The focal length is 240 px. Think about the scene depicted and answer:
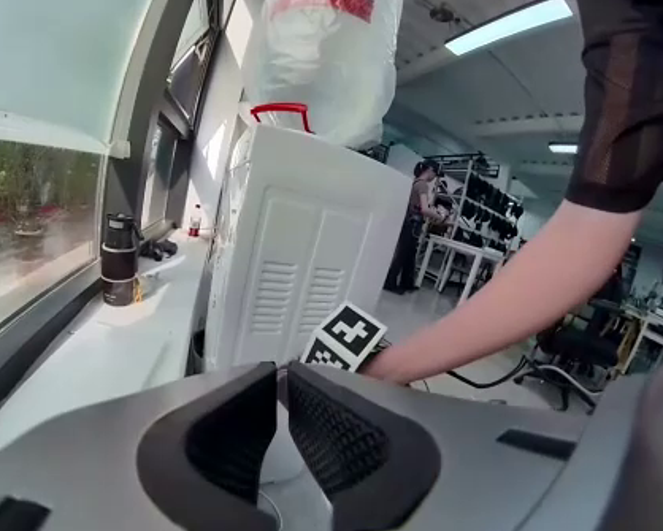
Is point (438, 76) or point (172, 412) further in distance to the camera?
point (438, 76)

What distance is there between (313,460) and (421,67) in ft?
11.71

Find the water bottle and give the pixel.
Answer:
(316,65)

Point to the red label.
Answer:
(327, 2)

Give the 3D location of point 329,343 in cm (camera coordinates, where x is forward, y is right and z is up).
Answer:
(26.4, -0.1, -8.6)

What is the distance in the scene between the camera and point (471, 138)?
3.78m

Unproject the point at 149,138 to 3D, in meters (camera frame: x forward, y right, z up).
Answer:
(0.550, -0.558, 0.401)

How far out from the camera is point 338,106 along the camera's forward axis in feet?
1.13

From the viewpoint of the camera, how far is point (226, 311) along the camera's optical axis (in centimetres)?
31.6

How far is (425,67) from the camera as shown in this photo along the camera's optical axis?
233.6 centimetres

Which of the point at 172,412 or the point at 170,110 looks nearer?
the point at 172,412

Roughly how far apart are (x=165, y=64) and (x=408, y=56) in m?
3.13

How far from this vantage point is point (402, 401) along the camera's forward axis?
7.8 centimetres

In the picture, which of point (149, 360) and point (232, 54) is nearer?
point (149, 360)

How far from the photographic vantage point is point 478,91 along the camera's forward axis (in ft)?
8.70

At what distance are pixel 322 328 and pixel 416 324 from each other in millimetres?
2164

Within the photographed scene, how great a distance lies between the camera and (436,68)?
2337 mm

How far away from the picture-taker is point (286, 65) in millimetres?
292

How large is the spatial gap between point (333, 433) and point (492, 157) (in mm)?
5740
